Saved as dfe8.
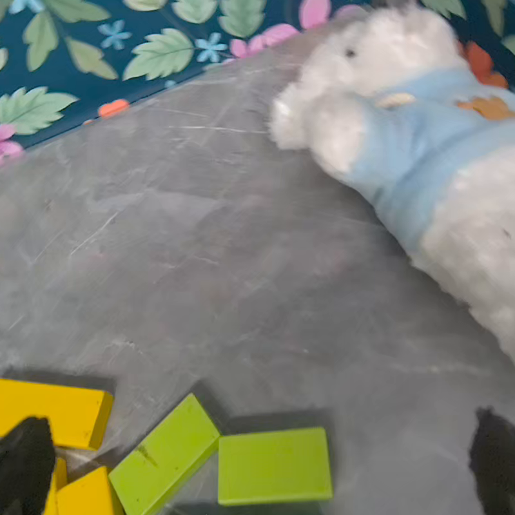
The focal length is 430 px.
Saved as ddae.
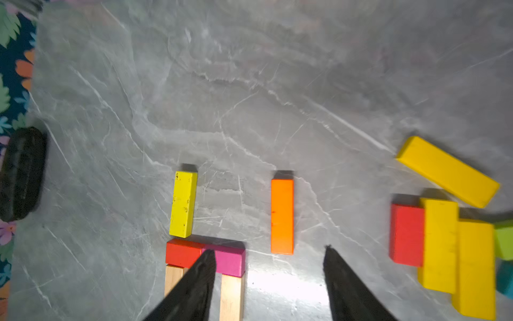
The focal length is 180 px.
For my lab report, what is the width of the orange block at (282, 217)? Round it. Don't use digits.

One inch.

